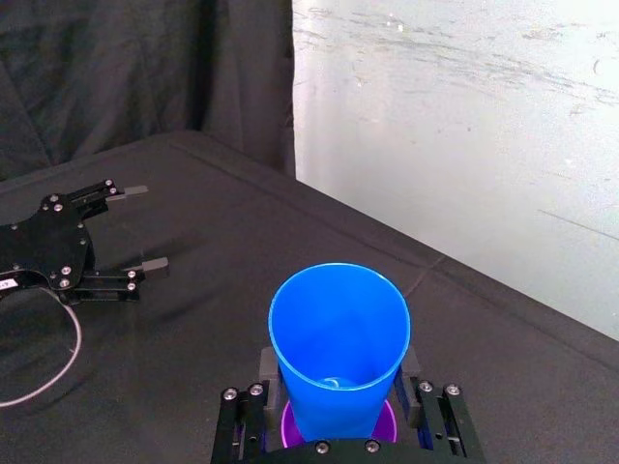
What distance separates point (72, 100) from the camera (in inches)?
24.89

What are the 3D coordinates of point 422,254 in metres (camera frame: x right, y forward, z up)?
(0.129, 0.451, -0.020)

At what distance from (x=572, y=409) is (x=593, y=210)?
1.211ft

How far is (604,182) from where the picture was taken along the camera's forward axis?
526 millimetres

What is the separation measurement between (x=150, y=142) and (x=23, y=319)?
433 millimetres

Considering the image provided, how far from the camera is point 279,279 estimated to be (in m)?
0.423

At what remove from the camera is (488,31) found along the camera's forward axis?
1.817 ft

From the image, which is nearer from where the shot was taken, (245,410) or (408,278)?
(245,410)

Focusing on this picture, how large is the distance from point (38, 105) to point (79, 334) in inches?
19.35

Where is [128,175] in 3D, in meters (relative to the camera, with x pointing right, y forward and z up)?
(-0.301, 0.617, 0.102)

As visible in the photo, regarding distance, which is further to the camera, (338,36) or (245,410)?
(338,36)

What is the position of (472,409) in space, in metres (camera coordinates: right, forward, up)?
(0.127, 0.301, -0.137)

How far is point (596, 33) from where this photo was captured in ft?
1.536

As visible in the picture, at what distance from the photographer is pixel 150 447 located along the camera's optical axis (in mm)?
281

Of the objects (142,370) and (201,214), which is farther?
(201,214)

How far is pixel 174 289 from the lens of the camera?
0.412 m

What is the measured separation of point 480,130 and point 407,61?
0.589ft

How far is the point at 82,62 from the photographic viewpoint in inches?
24.39

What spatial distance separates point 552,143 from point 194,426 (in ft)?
1.929

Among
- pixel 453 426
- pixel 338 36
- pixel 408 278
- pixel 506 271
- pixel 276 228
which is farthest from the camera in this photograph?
pixel 338 36

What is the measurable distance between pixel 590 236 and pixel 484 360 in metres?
0.371

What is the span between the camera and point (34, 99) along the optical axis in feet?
1.961

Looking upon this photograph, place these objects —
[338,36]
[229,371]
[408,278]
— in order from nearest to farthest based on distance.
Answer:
[229,371], [408,278], [338,36]
